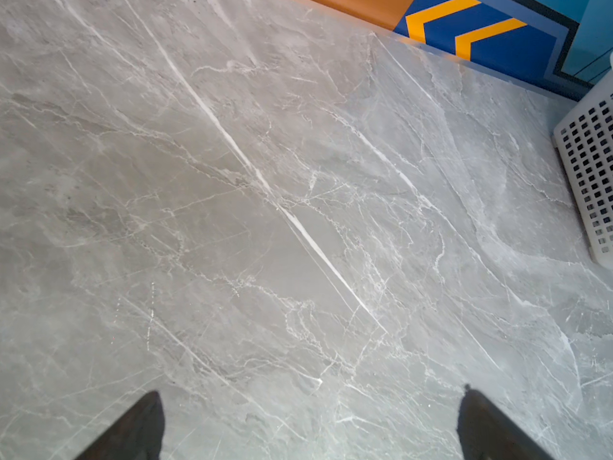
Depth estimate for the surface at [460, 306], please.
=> 12.3 in
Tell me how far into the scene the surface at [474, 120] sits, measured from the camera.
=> 16.0 in
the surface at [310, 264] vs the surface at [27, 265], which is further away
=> The surface at [310, 264]
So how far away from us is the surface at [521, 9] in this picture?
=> 16.0 in
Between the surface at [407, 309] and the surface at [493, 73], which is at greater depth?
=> The surface at [493, 73]
